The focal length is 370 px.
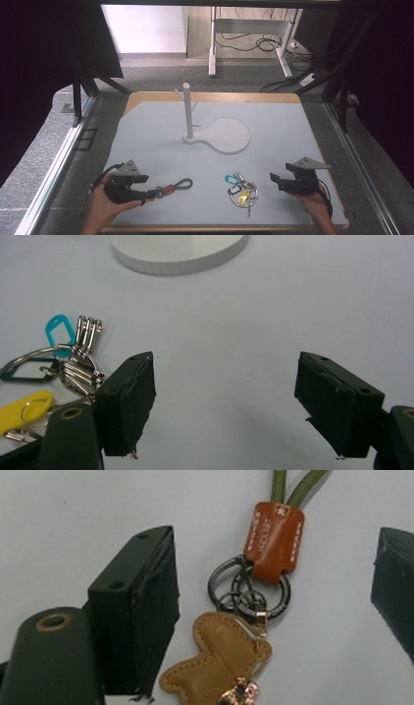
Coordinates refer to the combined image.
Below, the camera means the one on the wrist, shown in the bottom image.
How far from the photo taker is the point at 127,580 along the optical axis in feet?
0.27

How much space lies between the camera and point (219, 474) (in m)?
0.19

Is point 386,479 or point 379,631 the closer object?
point 379,631

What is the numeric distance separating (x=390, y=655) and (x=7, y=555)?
0.18 m

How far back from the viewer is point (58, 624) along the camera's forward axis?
0.08 meters

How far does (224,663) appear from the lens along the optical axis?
6.19 inches

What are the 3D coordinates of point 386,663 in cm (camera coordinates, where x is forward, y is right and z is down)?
(16.6, 8.4, 3.6)

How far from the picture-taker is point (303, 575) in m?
0.18

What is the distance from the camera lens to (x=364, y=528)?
185 millimetres

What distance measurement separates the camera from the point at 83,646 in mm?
72

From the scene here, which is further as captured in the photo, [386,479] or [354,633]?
[386,479]

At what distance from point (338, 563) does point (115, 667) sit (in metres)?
0.13

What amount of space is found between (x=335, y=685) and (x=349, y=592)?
0.04 m

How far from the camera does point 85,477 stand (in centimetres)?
19.1

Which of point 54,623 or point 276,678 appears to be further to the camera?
point 276,678

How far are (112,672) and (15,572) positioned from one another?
0.381ft

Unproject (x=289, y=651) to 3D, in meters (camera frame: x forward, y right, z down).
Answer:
(0.167, 0.038, 0.029)
